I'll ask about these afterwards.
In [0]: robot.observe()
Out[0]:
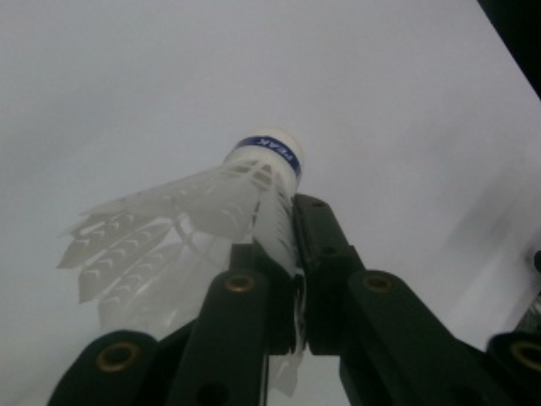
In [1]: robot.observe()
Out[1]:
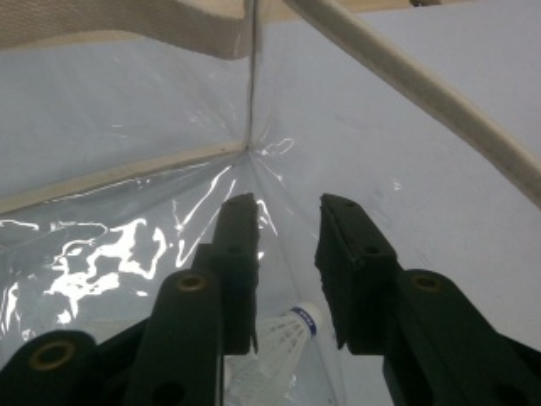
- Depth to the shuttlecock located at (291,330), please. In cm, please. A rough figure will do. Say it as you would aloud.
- Twenty-six centimetres.
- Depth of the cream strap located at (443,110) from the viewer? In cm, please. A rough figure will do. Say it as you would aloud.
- Eleven centimetres.
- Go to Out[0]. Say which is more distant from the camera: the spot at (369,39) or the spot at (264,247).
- The spot at (369,39).
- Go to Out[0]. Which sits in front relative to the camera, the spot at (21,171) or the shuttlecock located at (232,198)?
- The shuttlecock located at (232,198).
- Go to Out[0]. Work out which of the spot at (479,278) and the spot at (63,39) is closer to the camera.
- The spot at (63,39).
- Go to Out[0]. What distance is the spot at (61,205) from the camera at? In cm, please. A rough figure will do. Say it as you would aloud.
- Twenty-one centimetres.
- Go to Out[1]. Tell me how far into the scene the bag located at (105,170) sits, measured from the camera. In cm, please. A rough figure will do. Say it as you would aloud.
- Twenty-seven centimetres.
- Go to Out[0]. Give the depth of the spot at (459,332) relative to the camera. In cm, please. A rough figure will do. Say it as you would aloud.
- Thirty-two centimetres.
